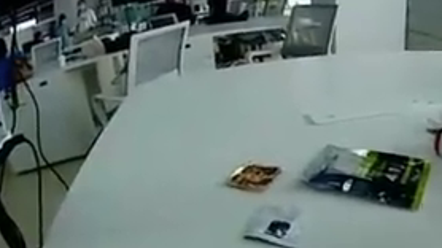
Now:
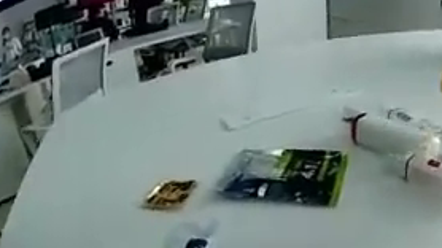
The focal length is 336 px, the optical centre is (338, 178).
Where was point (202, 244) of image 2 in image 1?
[285, 226]
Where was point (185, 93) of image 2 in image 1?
[268, 83]
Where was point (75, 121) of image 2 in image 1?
[153, 95]
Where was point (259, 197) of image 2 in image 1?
[344, 192]
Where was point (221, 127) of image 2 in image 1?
[306, 121]
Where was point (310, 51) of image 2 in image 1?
[393, 60]
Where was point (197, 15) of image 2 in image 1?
[277, 10]
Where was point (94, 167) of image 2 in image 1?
[173, 141]
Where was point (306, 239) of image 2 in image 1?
[386, 236]
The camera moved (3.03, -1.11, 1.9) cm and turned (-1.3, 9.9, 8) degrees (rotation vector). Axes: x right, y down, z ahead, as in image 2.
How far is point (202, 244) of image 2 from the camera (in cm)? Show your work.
Match in image 1: (285, 226)
Lens distortion: too large to triangulate
Estimated depth ≈ 32.3 cm
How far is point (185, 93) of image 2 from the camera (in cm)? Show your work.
Match in image 1: (268, 83)
Lens distortion: too large to triangulate
Estimated depth ≈ 77.1 cm
